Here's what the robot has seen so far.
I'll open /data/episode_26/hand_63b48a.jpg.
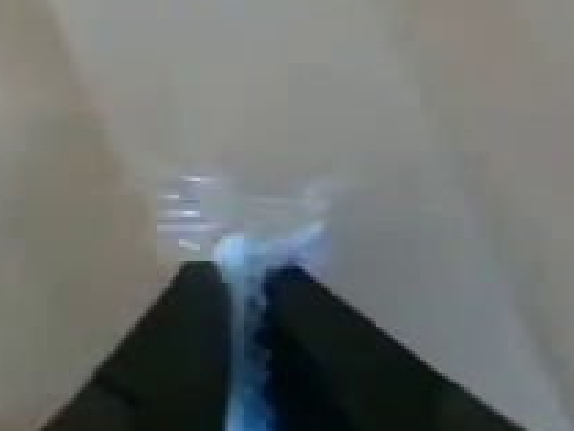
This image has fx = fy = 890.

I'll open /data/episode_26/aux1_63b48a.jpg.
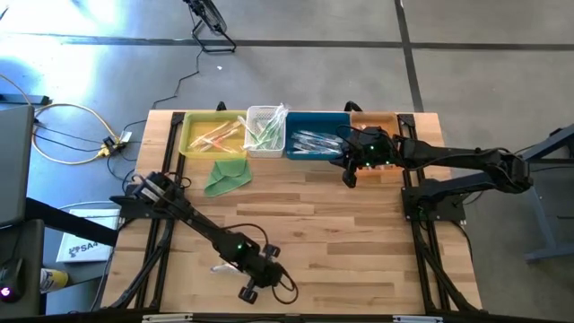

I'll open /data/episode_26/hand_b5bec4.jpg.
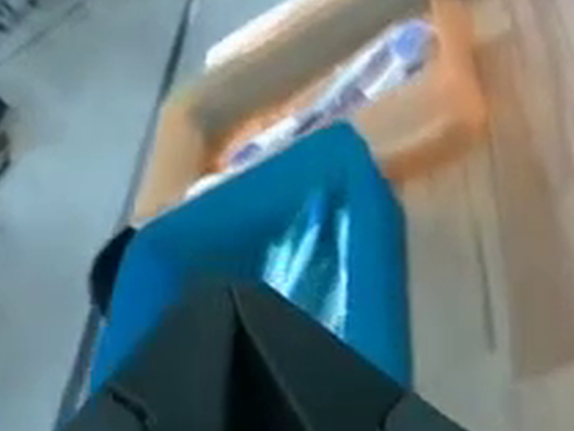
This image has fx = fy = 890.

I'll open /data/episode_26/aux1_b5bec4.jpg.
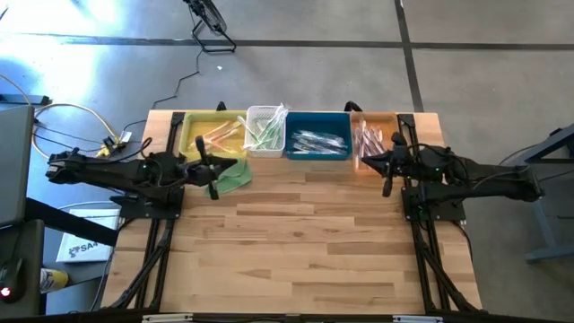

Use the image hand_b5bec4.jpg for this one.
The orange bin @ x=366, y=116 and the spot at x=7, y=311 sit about 110 inches from each other.
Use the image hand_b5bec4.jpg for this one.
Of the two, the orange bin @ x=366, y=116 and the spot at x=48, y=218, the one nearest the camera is the orange bin @ x=366, y=116.
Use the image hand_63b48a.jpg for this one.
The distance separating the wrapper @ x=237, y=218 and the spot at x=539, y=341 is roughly 2 inches.
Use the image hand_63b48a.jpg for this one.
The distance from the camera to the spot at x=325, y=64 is 5 inches.
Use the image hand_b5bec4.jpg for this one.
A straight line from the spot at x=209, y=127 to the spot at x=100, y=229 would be 95 inches long.
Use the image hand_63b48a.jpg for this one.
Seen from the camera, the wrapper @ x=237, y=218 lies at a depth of 5 inches.
